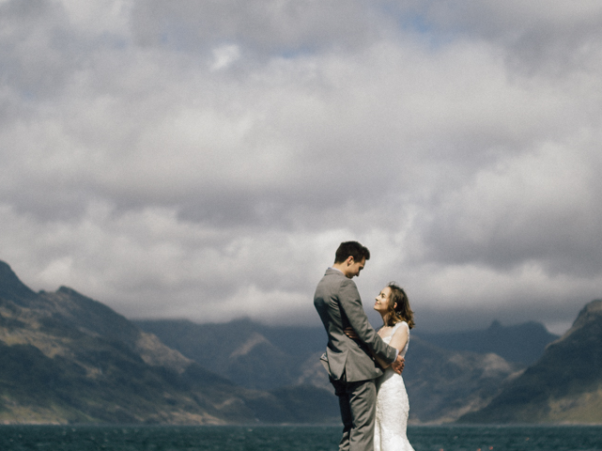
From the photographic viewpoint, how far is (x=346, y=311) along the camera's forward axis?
1285 cm

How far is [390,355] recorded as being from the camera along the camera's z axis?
513 inches

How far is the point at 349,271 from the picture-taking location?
43.4 feet

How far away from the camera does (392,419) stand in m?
13.3

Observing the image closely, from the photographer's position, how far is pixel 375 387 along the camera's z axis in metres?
13.4

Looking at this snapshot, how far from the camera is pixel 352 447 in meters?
13.2

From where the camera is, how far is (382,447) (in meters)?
13.4

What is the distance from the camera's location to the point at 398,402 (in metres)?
13.2
